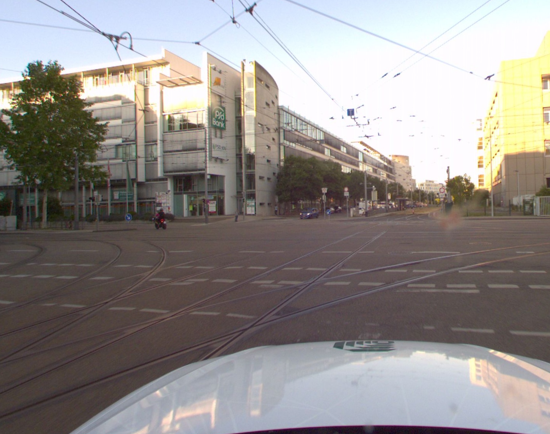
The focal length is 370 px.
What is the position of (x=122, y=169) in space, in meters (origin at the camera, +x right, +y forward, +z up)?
(-23.81, 68.04, 7.83)

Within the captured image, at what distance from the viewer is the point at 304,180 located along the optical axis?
2443 inches

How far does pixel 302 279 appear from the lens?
26.9 feet

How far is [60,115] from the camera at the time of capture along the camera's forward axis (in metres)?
38.5

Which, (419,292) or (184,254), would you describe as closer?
(419,292)

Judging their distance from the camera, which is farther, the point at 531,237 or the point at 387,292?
the point at 531,237

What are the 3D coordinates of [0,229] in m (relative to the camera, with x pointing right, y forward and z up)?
(-25.80, 43.44, -1.03)

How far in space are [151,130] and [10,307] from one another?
210 ft

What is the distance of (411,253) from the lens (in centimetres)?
1158

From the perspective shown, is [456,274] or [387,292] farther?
[456,274]

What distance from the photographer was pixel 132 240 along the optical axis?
76.8 ft

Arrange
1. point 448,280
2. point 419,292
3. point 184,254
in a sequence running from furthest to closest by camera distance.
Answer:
1. point 184,254
2. point 448,280
3. point 419,292

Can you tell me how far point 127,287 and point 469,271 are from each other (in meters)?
7.51

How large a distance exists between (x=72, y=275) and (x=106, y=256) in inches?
183

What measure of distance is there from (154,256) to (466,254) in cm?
1063

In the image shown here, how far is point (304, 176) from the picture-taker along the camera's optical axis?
61673 mm

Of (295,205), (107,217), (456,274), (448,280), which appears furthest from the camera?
(295,205)

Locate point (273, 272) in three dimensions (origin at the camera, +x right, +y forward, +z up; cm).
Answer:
(5, 947, -135)

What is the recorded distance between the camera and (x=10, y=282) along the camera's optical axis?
33.6 ft

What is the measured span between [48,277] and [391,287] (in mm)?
8474

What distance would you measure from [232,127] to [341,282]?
59.6m

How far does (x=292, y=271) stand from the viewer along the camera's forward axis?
369 inches

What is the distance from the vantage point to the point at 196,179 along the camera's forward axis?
6399cm
